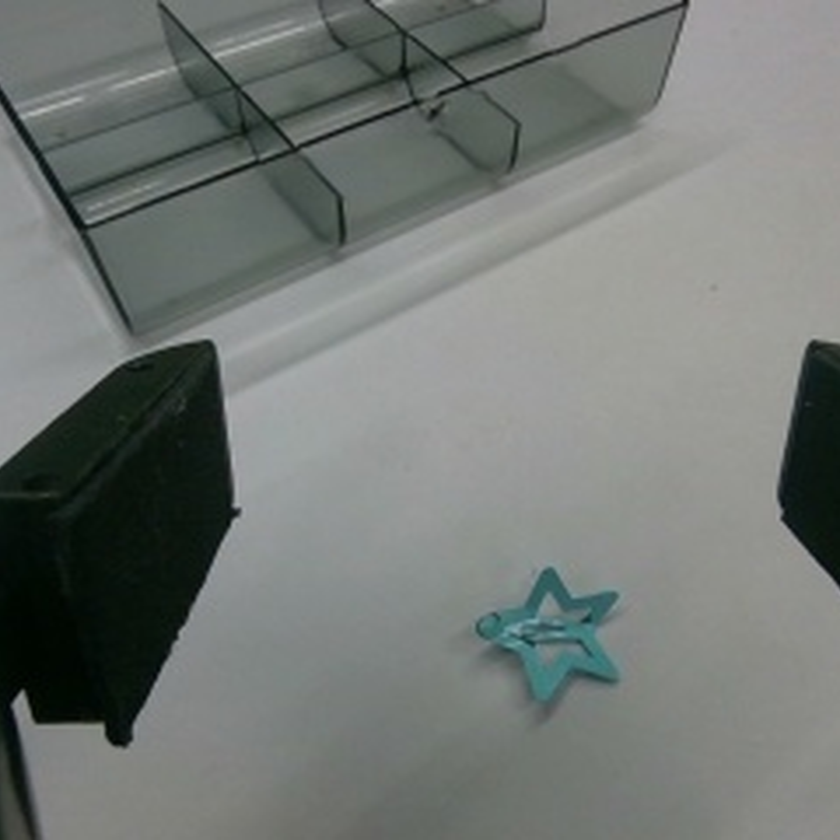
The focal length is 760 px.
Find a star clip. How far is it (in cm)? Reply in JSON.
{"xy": [512, 628], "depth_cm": 16.0}
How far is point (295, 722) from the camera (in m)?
0.149
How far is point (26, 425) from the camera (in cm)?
18.8
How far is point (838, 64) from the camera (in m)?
0.295
